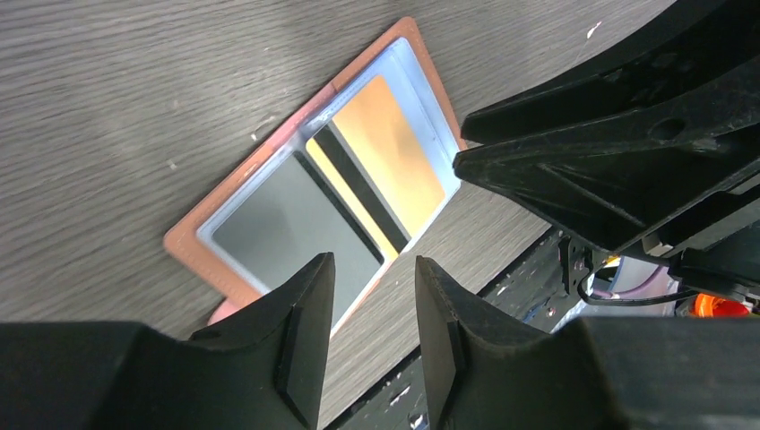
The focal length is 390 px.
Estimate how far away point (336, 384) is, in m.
0.229
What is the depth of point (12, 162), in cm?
12.1
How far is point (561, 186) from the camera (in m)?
0.167
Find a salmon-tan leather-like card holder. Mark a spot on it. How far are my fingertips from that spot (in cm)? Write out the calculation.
Where the fingertips would meet: pixel (371, 264), depth ≈ 14.9 cm
Salmon-tan leather-like card holder: pixel (344, 185), depth ≈ 19.1 cm
Forward = object depth - fingertip depth = 19.1 - 14.9 = 4.2 cm
Right of the fingertips ≈ -1.4 cm
Down from the fingertips ≈ -3.3 cm
Distance = sqrt(forward^2 + right^2 + down^2) = sqrt(4.2^2 + (-1.4)^2 + (-3.3)^2) = 5.5 cm
